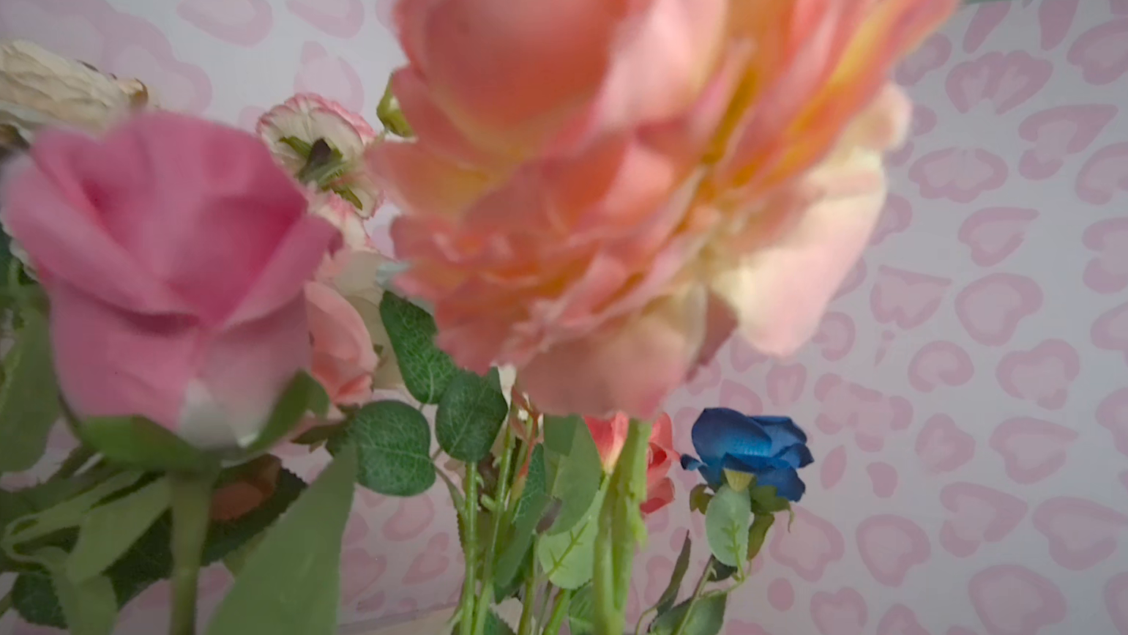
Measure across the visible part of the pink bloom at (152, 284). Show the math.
Real size ≈ 4.9 cm
Edge pixels: (126, 414), (186, 117)
Size in pixels = sqrt((186 - 126)^2 + (414 - 117)^2) = 303 px
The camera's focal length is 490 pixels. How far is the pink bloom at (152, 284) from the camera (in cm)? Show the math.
Distance = focal length * real size / size in pixels = 490 * 4.9 / 303 = 7.9 cm
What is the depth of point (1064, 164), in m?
0.497
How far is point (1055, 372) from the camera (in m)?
0.480
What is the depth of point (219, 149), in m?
0.081
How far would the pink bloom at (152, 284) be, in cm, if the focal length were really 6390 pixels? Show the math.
Distance = focal length * real size / size in pixels = 6390 * 4.9 / 303 = 103.3 cm
